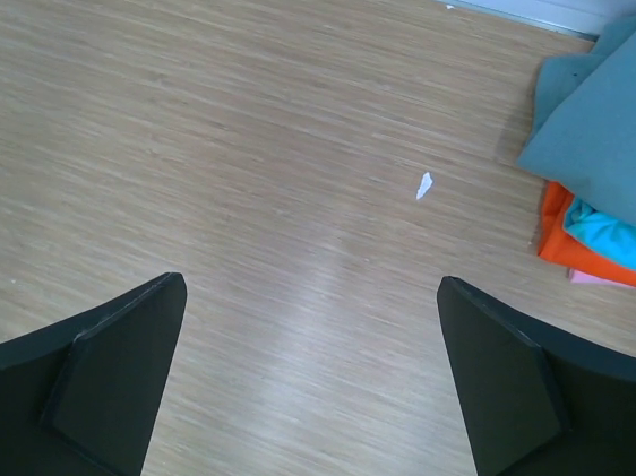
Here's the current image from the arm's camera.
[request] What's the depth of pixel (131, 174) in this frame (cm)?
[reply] Pixel (131, 174) sits about 48.5 cm away.
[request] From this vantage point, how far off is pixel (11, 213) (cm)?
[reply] Pixel (11, 213) sits about 49.9 cm away.
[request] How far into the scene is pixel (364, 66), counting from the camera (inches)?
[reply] Roughly 18.2 in.
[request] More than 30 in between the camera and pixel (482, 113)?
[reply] no
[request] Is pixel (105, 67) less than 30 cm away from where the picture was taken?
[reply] no
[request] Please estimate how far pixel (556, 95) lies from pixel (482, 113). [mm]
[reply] About 67 mm.
